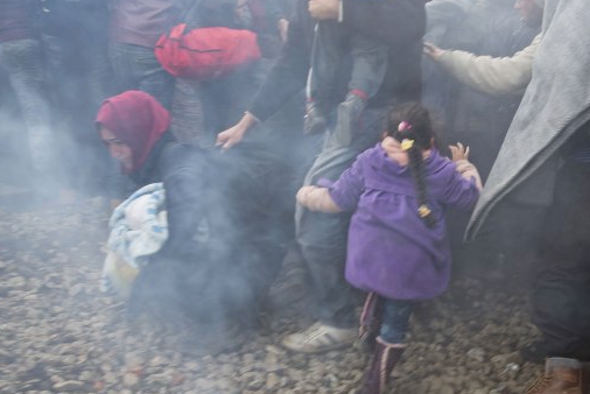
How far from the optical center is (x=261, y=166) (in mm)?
4214

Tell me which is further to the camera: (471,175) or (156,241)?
(156,241)

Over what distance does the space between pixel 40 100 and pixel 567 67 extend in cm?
488

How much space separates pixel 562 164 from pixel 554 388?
3.48 feet

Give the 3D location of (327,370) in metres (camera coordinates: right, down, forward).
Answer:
(0.19, 1.01, 3.61)

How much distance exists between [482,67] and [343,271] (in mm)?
1413

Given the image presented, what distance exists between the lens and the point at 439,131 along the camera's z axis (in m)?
3.45

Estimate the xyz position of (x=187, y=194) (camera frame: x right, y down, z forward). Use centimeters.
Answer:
(-65, -2, 381)

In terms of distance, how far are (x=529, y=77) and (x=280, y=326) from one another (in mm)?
2172

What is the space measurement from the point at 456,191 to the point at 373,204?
421mm

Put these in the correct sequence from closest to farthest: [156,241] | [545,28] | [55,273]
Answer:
1. [545,28]
2. [156,241]
3. [55,273]

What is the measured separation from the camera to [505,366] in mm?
3391

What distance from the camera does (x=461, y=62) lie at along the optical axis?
3548 mm

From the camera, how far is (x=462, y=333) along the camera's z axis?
3.81 m

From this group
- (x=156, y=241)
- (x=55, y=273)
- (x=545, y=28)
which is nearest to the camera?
(x=545, y=28)

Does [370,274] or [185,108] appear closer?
[370,274]

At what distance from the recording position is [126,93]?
418 centimetres

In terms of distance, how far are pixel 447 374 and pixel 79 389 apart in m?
2.03

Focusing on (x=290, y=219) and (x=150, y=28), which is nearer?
(x=290, y=219)

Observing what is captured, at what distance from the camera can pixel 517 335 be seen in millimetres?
3665

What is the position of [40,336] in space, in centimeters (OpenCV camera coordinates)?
(-160, 88, 402)

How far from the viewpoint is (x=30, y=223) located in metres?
5.75

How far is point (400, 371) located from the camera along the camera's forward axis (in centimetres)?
352
